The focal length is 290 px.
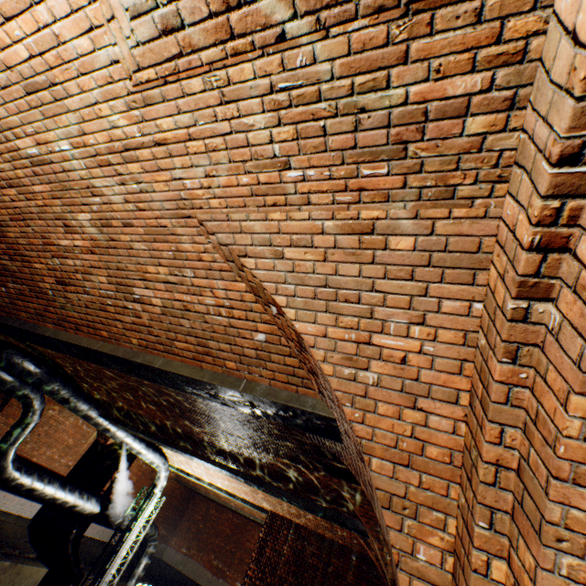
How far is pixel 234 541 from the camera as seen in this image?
728 inches

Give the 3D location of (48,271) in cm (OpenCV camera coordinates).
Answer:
(-325, -29, 388)

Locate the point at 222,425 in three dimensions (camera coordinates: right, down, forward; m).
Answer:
(-1.50, 2.84, 6.29)

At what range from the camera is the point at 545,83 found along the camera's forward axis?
93 centimetres

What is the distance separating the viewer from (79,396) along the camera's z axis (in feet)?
29.4

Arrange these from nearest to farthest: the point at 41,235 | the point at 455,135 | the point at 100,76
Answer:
the point at 455,135, the point at 100,76, the point at 41,235

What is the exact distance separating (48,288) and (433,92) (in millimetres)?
5044

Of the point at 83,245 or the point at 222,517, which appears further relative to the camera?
the point at 222,517

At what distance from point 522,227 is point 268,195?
52.7 inches

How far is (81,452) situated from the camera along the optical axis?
1359 centimetres

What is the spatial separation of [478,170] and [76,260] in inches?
157

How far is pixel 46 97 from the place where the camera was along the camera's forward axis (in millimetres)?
2006

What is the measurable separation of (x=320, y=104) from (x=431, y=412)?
1.87 meters

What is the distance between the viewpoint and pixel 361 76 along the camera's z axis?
50.4 inches

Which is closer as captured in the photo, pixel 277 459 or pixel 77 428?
pixel 277 459

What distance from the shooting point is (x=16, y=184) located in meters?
2.92

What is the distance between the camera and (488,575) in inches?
50.8

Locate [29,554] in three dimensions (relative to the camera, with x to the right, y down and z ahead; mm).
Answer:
(-9707, 9640, 10805)

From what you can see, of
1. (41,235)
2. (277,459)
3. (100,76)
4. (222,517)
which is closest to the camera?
(100,76)

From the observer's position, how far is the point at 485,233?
149 cm

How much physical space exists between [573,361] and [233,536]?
78.5 ft

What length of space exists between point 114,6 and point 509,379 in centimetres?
249
